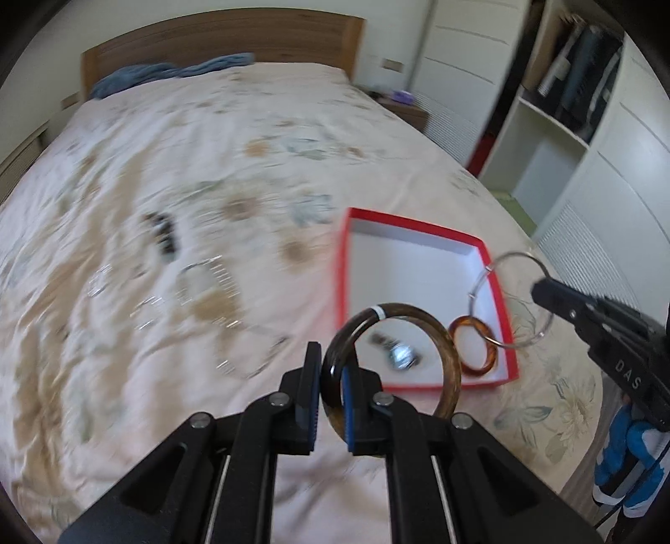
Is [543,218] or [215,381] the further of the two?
[543,218]

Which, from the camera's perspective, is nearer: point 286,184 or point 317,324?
point 317,324

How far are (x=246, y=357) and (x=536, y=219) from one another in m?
1.976

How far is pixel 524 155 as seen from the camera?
1.203 metres

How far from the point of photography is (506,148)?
3.726 ft

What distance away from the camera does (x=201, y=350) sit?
218 millimetres

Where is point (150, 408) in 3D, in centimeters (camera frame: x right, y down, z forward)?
(-16.5, 11.6, 17.0)

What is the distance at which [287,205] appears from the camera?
1.131 feet

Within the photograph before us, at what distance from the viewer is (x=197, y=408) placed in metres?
0.186

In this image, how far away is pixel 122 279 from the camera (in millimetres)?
241

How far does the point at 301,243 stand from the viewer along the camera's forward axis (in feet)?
1.011

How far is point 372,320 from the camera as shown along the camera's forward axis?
0.113 m

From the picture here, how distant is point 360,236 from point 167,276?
24.8 centimetres

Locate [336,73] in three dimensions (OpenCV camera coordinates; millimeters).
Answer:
(25, -1125, 1056)

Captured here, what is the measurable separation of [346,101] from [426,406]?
3.469ft

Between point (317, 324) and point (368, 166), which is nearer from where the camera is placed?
point (317, 324)

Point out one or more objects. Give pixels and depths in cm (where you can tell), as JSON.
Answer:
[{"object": "red-rimmed box", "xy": [423, 232], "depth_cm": 32.8}, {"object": "long silver chain", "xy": [235, 327]}, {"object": "dark beaded bracelet", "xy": [163, 234]}, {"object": "amber bangle", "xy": [475, 343]}, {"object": "floral bedspread", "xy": [210, 146], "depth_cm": 44.1}, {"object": "dark brown bangle", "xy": [444, 352]}]

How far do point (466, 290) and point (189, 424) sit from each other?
34.4cm
